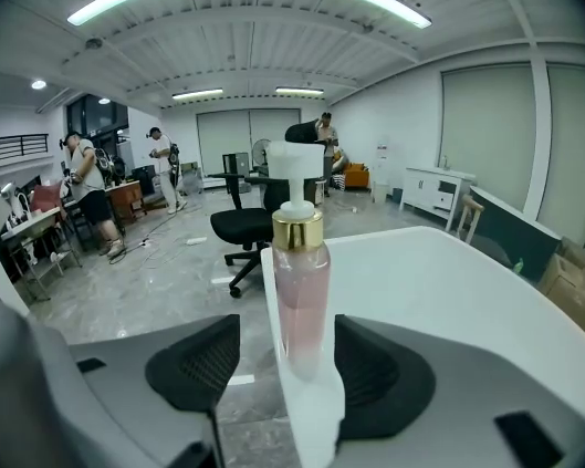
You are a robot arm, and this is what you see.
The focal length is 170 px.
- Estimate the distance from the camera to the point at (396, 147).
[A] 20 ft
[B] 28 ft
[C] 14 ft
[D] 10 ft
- D
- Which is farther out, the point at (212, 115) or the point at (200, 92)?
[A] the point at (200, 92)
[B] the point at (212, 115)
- B
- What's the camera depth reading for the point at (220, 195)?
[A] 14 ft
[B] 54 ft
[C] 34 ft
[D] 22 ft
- A
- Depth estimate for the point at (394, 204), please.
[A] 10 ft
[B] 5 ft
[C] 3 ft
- A
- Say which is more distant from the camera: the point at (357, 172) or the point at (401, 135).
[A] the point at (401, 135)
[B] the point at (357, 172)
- B
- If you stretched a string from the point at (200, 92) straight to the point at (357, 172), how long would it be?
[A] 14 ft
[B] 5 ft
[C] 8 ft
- A
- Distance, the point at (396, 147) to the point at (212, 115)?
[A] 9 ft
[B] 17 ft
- B
